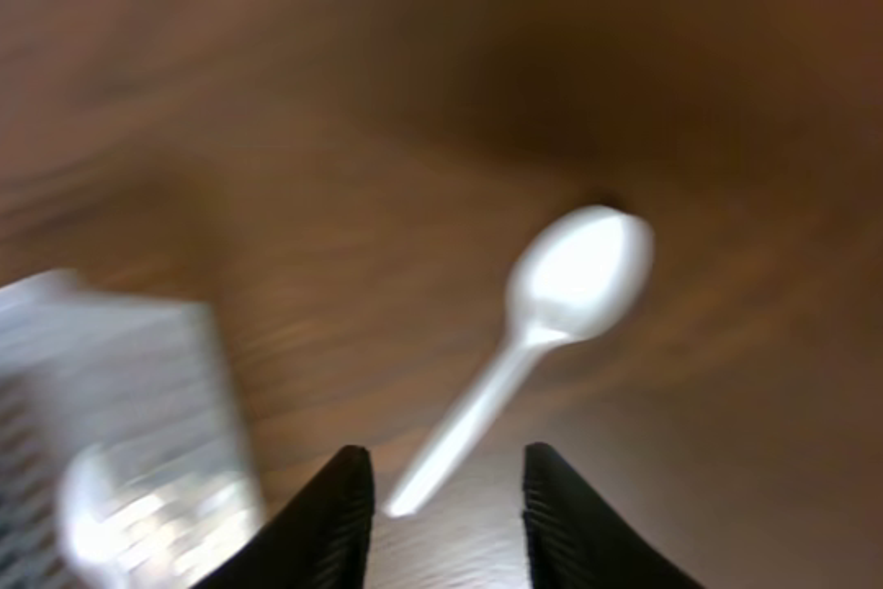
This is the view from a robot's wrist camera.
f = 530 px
Query: Should you shift left or right to be lined up with the white spoon?
[A] left
[B] right
Result: B
Query: Still short of the white spoon after the jaws advance 300 millimetres straight ahead?
[A] Yes
[B] No
Result: B
